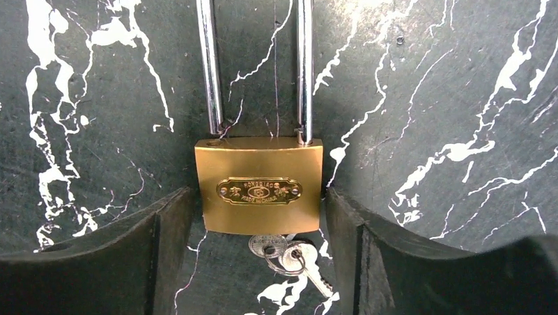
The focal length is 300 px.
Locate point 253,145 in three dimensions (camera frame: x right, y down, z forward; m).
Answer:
(-0.011, -0.005, 0.134)

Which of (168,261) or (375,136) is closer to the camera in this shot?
(168,261)

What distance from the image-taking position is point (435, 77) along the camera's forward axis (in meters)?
0.129

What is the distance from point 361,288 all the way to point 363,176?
0.069 metres

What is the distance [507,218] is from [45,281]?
0.623 feet

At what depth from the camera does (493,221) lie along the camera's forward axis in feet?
0.514

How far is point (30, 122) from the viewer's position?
5.68 inches

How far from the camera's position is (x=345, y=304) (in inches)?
4.31

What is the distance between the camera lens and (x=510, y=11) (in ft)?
0.388

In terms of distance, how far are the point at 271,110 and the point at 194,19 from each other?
0.049 metres

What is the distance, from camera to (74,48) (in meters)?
0.129

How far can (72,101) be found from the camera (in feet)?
0.457

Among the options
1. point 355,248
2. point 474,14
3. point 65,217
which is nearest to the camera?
point 355,248

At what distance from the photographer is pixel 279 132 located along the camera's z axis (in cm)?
14.2

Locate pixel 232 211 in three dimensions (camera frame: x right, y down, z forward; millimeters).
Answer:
(-22, 25, 141)

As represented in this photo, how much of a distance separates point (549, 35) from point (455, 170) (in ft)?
0.211

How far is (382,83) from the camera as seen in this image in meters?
0.131

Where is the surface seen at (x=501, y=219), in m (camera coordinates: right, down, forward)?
(0.115, 0.032, 0.156)

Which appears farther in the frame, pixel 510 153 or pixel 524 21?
pixel 510 153

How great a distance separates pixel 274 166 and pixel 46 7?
11.6 cm

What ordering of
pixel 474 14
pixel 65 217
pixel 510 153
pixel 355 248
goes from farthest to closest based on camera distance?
pixel 65 217, pixel 510 153, pixel 474 14, pixel 355 248

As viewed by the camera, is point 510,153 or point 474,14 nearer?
point 474,14

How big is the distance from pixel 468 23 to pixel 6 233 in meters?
0.260
